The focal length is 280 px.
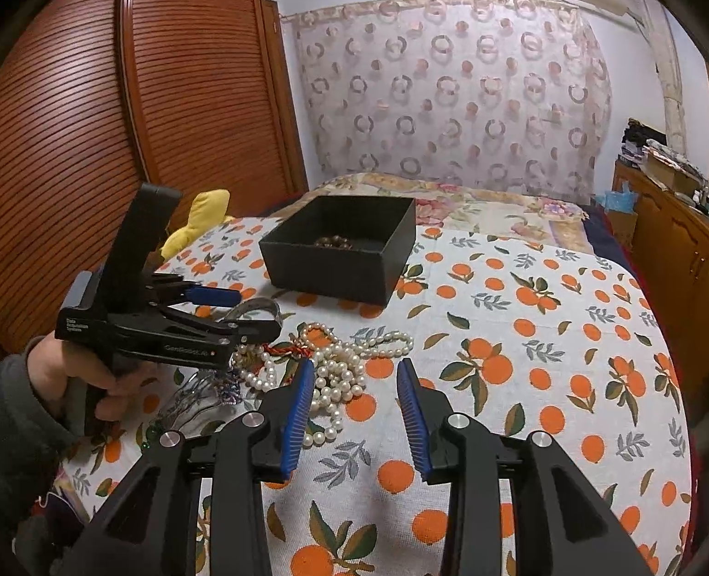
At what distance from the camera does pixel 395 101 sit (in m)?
1.701

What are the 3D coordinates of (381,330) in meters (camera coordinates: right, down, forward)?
(0.022, 0.035, 0.231)

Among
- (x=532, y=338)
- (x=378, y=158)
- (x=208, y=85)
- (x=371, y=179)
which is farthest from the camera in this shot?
(x=378, y=158)

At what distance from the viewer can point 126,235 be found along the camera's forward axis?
0.397 feet

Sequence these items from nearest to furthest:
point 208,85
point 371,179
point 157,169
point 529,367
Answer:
point 529,367
point 157,169
point 208,85
point 371,179

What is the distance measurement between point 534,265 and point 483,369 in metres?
0.165

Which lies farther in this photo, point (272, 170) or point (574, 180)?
point (574, 180)

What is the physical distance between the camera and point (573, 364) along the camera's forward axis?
16.8cm

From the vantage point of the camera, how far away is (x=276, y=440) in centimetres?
7.1

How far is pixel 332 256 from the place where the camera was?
23.9 centimetres

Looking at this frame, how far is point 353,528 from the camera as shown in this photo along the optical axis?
11.2 centimetres

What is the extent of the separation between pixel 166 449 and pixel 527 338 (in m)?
0.240

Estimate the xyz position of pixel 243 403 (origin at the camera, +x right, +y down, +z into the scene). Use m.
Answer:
(-0.083, 0.085, 0.186)

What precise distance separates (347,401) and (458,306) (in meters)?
0.129

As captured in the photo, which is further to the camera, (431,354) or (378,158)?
(378,158)

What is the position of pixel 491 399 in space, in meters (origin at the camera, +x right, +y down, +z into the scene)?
(0.092, 0.074, 0.164)

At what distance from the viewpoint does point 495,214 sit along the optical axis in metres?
1.027

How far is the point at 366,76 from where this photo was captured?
164.5 cm

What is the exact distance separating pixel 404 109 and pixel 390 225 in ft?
6.130

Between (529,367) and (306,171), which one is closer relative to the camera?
(529,367)

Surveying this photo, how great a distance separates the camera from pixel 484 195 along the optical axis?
1.158m

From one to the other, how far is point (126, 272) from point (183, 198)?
872mm

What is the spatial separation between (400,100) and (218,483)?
7.133 ft
